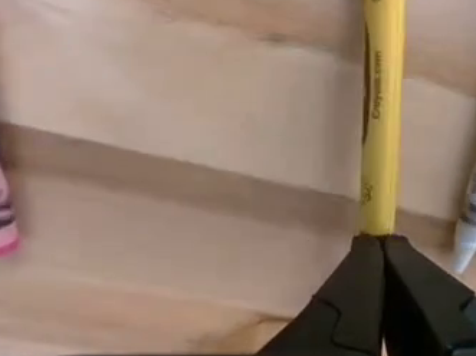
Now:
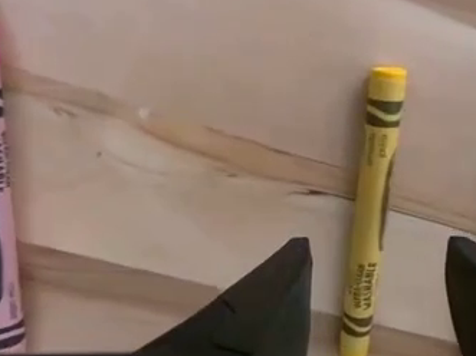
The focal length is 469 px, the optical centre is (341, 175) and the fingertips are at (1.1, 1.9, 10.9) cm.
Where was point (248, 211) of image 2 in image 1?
[203, 65]
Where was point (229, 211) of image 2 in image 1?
[180, 65]
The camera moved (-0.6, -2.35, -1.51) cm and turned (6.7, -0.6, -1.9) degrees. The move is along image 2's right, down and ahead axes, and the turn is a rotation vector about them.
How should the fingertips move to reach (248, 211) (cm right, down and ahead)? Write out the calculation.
Match in image 1: (203, 65)
Lens distortion: small
Without the rotation = (203, 65) rotated by (-6.7, 0.6, 1.9) degrees = (214, 118)
Parallax in y = 118 − 211 = -93 px
Pixels from centre = 118 − 175 = -57 px
Depth = (focal length × move down − pixels from centre × move ahead) / parallax = (469 × (-2.35) − (-57) × (-1.51)) / (-93) = (-1102.15 − 86.07) / (-93) = -1188.22 / (-93) = 12.8 cm
Right of the camera = (x − centre x) × depth / focal length = (248 − 341) × 12.8 / 469 = -2.5 cm
Down from the camera = (y − centre y) × depth / focal length = (211 − 175) × 12.8 / 469 = 1.0 cm
Offset = (right, down, depth) − fingertips = (-2.5, 1.0, 12.8) − (1.1, 1.9, 10.9) = (-3.6, -0.9, 1.9) cm
Would closing now pinch that exact spot? no
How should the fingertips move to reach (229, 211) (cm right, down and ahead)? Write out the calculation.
Match in image 1: (180, 65)
Lens distortion: small
Without the rotation = (180, 65) rotated by (-6.7, 0.6, 1.9) degrees = (191, 117)
Parallax in y = 117 − 211 = -94 px
Pixels from centre = 117 − 175 = -58 px
Depth = (focal length × move down − pixels from centre × move ahead) / parallax = (469 × (-2.35) − (-58) × (-1.51)) / (-94) = (-1102.15 − 87.58) / (-94) = -1189.73 / (-94) = 12.7 cm
Right of the camera = (x − centre x) × depth / focal length = (229 − 341) × 12.7 / 469 = -3.0 cm
Down from the camera = (y − centre y) × depth / focal length = (211 − 175) × 12.7 / 469 = 1.0 cm
Offset = (right, down, depth) − fingertips = (-3.0, 1.0, 12.7) − (1.1, 1.9, 10.9) = (-4.1, -0.9, 1.8) cm
Would closing now pinch that exact spot? no
